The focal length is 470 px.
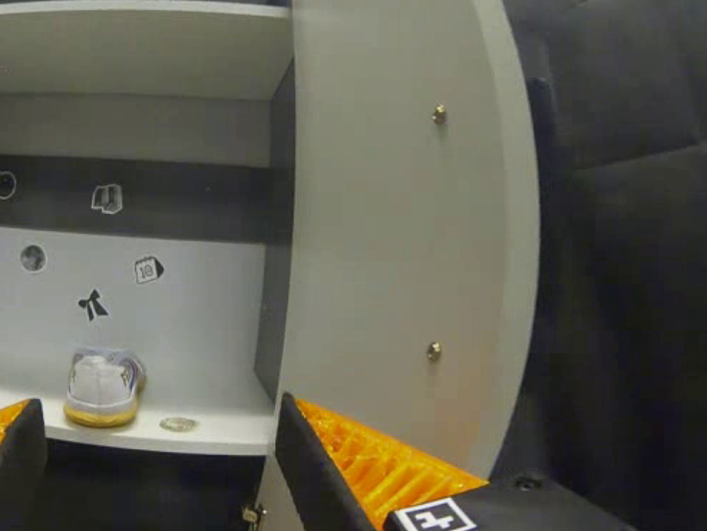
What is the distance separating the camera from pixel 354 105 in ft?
0.82

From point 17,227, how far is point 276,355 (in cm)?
40.9

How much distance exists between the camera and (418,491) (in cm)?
10.3

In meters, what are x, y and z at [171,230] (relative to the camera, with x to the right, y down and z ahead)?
(-0.245, -0.053, 0.586)

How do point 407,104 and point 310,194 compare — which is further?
point 310,194

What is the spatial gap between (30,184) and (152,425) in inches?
16.70

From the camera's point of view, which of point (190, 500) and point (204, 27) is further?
point (190, 500)

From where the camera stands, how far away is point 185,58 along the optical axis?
45.8cm

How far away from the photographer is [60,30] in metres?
0.35

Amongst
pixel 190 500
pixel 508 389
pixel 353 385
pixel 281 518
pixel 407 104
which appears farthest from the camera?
pixel 190 500

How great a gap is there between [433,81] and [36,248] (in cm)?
58.3

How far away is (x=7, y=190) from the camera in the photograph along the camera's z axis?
49.8 centimetres

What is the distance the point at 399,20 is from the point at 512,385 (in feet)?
0.58

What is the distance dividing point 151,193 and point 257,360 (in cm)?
30.3

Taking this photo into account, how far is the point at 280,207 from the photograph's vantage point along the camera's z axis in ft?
1.80

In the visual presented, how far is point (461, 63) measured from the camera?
151 millimetres

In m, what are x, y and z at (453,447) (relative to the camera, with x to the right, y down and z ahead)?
(0.041, 0.069, 0.147)

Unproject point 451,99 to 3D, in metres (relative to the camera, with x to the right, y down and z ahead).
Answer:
(0.041, -0.066, 0.161)

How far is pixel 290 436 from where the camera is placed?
0.15 m

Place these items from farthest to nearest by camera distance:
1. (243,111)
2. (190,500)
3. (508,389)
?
(243,111) → (190,500) → (508,389)

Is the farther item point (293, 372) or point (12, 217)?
point (12, 217)

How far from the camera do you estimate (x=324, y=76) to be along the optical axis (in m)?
0.30

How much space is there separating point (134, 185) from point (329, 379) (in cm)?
45.5
